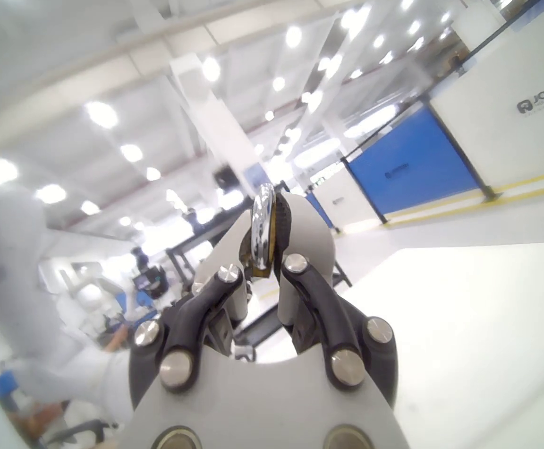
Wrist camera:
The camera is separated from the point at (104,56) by 2.71 m.
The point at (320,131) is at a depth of 5.96 m.
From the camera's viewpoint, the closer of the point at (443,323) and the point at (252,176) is the point at (443,323).
